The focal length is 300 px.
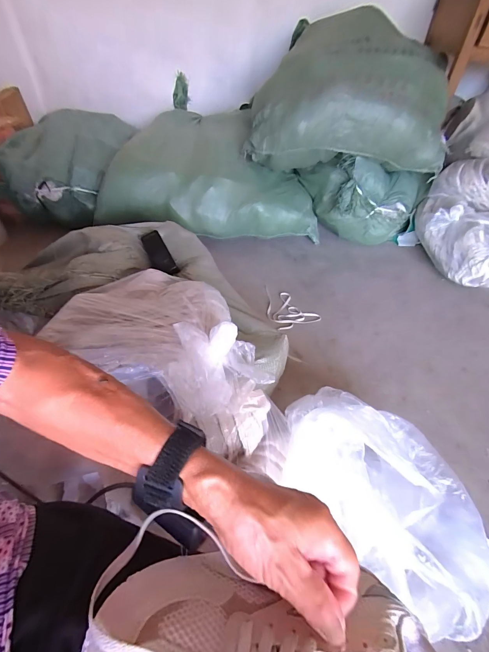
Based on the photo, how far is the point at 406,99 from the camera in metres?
1.066

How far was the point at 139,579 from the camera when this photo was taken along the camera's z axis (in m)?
0.216

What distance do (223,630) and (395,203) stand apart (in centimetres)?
138.6

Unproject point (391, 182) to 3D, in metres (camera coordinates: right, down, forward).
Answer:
(0.597, -0.586, 1.254)

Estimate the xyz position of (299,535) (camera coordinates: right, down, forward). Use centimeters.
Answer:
(3.6, 13.8, 20.1)

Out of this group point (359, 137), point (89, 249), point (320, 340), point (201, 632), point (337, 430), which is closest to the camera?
point (201, 632)

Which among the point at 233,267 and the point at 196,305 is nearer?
the point at 196,305

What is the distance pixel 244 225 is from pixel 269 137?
335 millimetres

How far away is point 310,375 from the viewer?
2.813 ft

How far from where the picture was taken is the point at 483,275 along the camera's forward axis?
3.587 ft

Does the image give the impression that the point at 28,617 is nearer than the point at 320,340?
Yes

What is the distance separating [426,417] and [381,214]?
84.9 centimetres

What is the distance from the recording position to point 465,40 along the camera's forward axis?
3.854ft

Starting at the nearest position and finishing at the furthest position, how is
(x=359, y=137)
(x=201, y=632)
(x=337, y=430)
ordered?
(x=201, y=632) → (x=337, y=430) → (x=359, y=137)

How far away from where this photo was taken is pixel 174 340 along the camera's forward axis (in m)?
0.472

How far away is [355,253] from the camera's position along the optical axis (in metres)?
1.309

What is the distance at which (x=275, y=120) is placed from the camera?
118.3 centimetres

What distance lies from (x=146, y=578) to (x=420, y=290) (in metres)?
1.190

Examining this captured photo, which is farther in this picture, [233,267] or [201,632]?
[233,267]

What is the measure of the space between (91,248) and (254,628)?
0.815 m

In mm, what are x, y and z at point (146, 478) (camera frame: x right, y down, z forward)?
(-70, 108, 216)

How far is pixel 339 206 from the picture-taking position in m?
1.157

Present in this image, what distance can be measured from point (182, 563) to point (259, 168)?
4.706 ft
